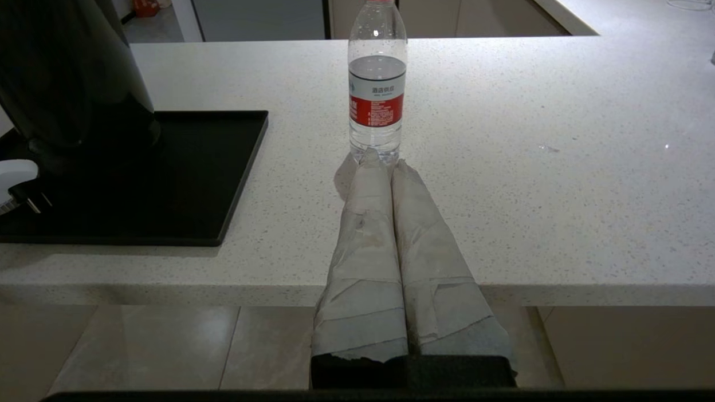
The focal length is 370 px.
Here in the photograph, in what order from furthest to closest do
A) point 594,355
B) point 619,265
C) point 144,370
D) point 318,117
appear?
point 144,370
point 594,355
point 318,117
point 619,265

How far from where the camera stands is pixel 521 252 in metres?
0.369

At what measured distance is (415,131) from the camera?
52.0 cm

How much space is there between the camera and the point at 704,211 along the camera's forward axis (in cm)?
40.1

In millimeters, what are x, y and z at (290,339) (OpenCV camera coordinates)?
(-206, 429, 1145)

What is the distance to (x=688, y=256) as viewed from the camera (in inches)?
14.15

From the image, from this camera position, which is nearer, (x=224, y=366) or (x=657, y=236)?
(x=657, y=236)

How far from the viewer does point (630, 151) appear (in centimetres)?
47.8

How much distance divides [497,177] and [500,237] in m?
0.094

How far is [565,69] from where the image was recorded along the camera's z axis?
0.644 meters

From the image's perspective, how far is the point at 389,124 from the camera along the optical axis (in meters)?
0.425

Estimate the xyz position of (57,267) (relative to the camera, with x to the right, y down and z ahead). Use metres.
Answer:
(-0.299, 0.066, 0.366)

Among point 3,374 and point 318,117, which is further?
point 3,374

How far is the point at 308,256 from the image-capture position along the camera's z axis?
0.371 m

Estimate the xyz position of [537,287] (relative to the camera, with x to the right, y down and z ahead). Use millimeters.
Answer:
(170, 82, 345)

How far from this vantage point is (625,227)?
388mm

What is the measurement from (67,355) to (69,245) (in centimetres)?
104.1

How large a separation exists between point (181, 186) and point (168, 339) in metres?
0.926

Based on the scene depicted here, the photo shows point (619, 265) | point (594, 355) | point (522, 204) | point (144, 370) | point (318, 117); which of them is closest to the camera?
point (619, 265)

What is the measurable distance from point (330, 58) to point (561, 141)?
1.414 ft

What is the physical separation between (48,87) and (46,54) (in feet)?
0.112

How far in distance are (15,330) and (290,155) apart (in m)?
1.034

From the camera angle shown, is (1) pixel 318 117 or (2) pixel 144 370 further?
(2) pixel 144 370
